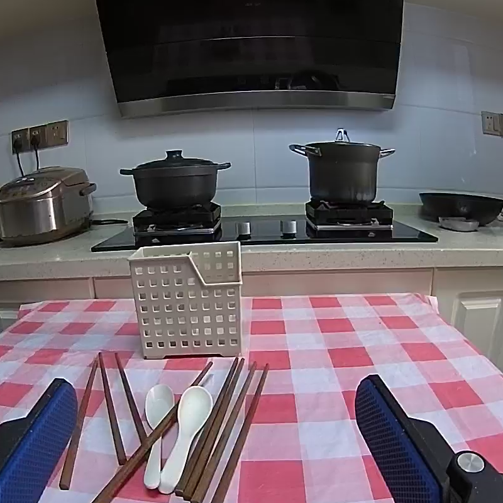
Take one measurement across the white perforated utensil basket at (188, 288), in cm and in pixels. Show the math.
True size ~ 14.2 cm
Edges: (135, 301), (241, 298)
Apparent size = sqrt((241 - 135)**2 + (301 - 298)**2) = 106 px
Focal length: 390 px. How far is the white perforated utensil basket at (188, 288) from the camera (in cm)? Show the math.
Distance from the camera = focal length * true size / apparent size = 390 * 14.2 / 106 = 52.2 cm
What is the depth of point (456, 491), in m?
0.064
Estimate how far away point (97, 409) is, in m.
0.422
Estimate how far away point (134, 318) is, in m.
0.704
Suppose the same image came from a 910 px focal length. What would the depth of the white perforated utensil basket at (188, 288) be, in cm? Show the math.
Distance from the camera = focal length * true size / apparent size = 910 * 14.2 / 106 = 121.9 cm
